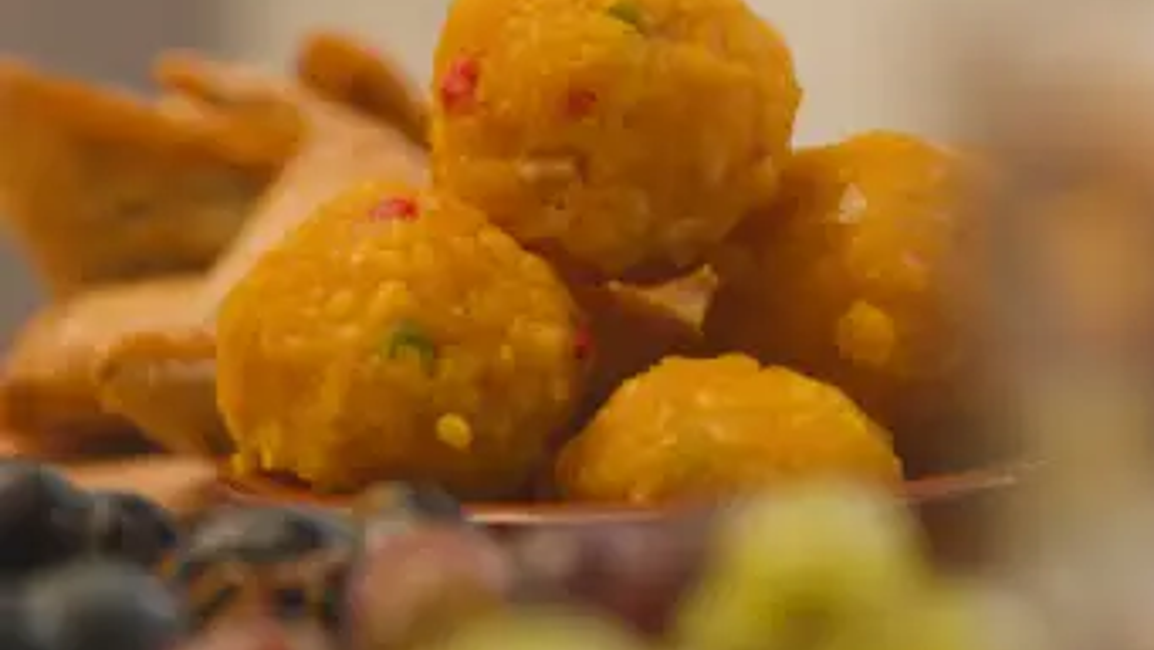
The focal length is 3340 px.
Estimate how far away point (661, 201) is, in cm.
45.1
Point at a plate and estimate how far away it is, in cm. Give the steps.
Position in the image: (928, 499)
Opposite edges: (225, 499), (1003, 512)
Size in the image = sqrt((1003 - 225)^2 + (512 - 499)^2) = 778 px
True size ≈ 9.4 cm
Distance = focal length * true size / size in the image = 3340 * 9.4 / 778 = 40.4 cm
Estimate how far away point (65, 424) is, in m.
0.589
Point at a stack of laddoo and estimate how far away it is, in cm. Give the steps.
Position in the image: (610, 269)
Opposite edges: (225, 309), (976, 228)
Size in the image = sqrt((976 - 225)^2 + (309 - 228)^2) = 755 px
True size ≈ 10.1 cm
Distance = focal length * true size / size in the image = 3340 * 10.1 / 755 = 44.7 cm
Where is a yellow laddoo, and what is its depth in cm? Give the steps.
Position in the image: (401, 350)
Opposite edges: (218, 340), (583, 357)
Size in the image = sqrt((583 - 218)^2 + (357 - 340)^2) = 365 px
True size ≈ 4.8 cm
Distance = focal length * true size / size in the image = 3340 * 4.8 / 365 = 43.9 cm
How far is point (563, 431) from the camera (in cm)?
45.4
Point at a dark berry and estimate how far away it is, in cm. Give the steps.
Position in the image: (258, 539)
Opposite edges: (177, 553), (350, 526)
Size in the image = sqrt((350 - 177)^2 + (553 - 526)^2) = 175 px
True size ≈ 2.0 cm
Distance = focal length * true size / size in the image = 3340 * 2.0 / 175 = 38.2 cm
